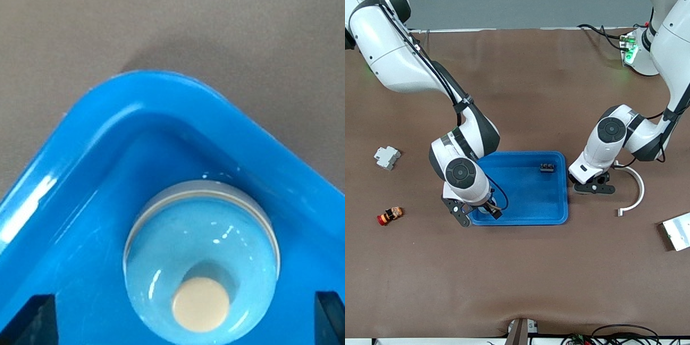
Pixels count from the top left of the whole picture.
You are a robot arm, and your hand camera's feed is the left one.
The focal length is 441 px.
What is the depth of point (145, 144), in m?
0.179
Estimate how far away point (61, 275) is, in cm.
19.1
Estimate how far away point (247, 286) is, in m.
0.159
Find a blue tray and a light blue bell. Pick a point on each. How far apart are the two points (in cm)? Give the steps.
Blue tray: pixel (31, 208), depth ≈ 15.1 cm
Light blue bell: pixel (202, 264), depth ≈ 15.4 cm
Offset in the image plane ≈ 6.2 cm
Depth offset = 15.4 − 15.1 = 0.3 cm
Total distance = √(offset in the image plane² + depth offset²) = √(6.2² + 0.3²) = 6.2 cm
